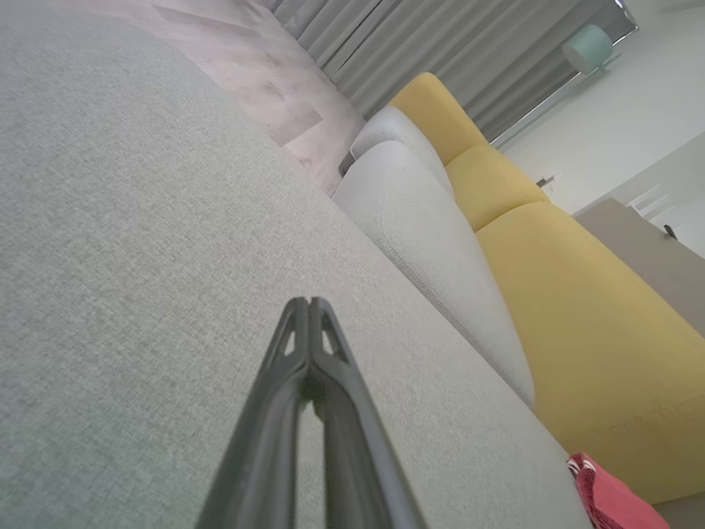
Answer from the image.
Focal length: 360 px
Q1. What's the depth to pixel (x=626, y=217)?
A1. Roughly 1.62 m

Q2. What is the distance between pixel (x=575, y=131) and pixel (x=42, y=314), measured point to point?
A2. Roughly 2.96 m

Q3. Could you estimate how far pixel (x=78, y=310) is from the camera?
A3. Roughly 0.13 m

